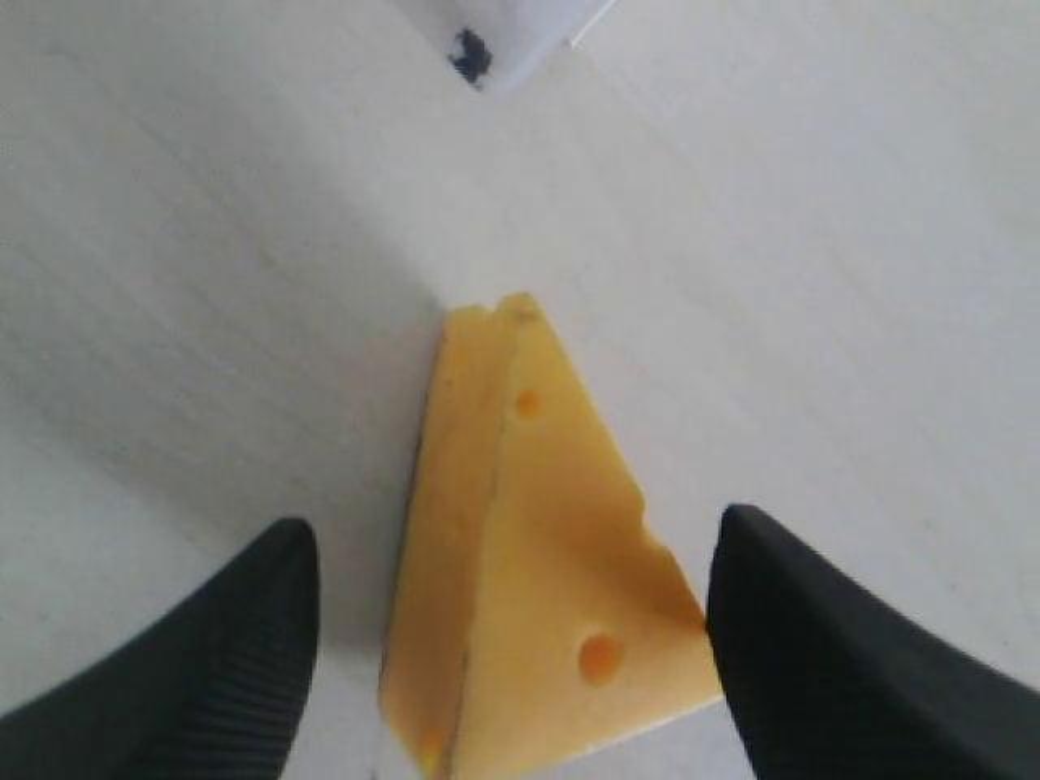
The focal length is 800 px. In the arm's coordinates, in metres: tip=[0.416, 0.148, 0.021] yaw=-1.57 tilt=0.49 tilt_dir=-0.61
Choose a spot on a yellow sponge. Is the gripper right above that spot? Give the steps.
Yellow sponge: at (537, 538)
Where the gripper would land: (512, 569)
Offset right in the picture ≈ 0.000 m
Offset up in the picture ≈ 0.006 m
Picture right, in the arm's axes = (cos(yaw), sin(yaw)) = (cos(-1.57), sin(-1.57)) = (0.001, -1.000)
Picture up, in the arm's axes = (-sin(yaw), cos(yaw)) = (1.000, 0.001)
Move = offset right × picture right + offset up × picture up = 0.000 × (0.001, -1.000) + 0.006 × (1.000, 0.001) = (0.006, 0.000) m
Goal = tip + move = (0.416, 0.148) + (0.006, 0.000) = (0.422, 0.148) m
Length of the move = √(0.006² + 0.000²) = 0.006 m
Lined up (within 0.02 m)? 0.006 < 0.02, so yes
